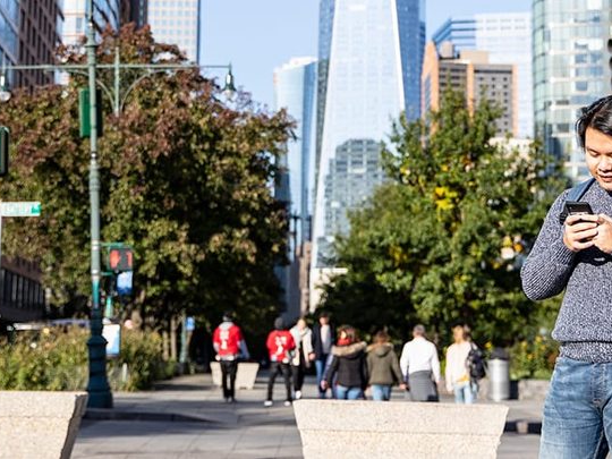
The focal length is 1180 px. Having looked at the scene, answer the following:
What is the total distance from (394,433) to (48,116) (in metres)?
28.2

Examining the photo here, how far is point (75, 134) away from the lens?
3322 centimetres

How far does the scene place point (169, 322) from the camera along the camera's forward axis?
46.2 m

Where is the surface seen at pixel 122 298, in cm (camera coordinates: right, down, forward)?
(-495, 187, 3181)

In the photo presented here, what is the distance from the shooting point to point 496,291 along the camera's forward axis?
110 feet

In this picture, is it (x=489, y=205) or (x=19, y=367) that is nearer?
(x=19, y=367)

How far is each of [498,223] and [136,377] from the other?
12.0 metres

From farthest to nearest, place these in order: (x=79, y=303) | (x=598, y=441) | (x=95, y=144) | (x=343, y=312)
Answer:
(x=79, y=303), (x=343, y=312), (x=95, y=144), (x=598, y=441)

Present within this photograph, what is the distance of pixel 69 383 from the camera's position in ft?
73.9

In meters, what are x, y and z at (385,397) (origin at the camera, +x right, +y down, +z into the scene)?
(1.18, 2.48, 17.50)

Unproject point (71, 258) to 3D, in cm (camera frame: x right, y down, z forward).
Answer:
(-709, 89, 3561)

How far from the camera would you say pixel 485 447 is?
753 centimetres

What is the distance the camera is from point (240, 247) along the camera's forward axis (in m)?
34.2

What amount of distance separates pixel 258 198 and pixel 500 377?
10.7m

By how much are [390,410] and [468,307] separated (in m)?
27.7

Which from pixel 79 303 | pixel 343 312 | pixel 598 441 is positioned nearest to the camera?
pixel 598 441

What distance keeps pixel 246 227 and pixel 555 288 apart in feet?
106

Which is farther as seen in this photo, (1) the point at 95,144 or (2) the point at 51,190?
(2) the point at 51,190

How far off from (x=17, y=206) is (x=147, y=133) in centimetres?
1617

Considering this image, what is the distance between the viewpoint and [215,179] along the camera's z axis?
34079mm

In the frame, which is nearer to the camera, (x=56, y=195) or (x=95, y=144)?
(x=95, y=144)

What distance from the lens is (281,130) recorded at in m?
36.3

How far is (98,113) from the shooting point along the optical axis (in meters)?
20.8
